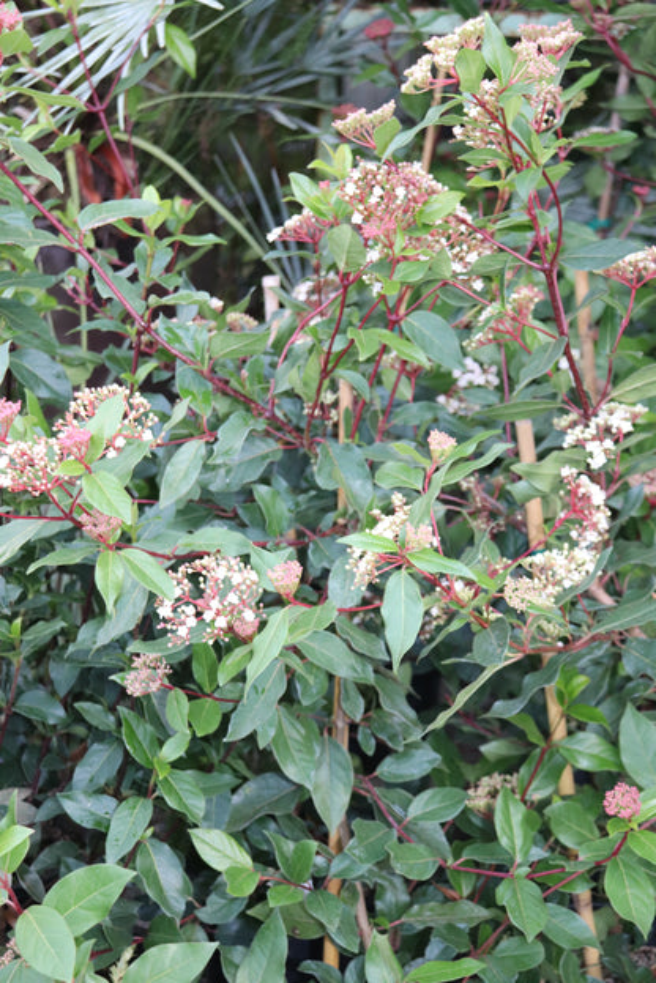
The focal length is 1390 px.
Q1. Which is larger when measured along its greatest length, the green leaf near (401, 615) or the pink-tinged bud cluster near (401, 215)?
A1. the pink-tinged bud cluster

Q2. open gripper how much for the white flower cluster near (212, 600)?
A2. about 7.0cm

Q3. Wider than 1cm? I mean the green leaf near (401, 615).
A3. yes

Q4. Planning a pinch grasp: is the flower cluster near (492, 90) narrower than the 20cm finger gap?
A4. yes

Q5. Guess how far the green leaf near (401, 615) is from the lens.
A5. about 87.5cm

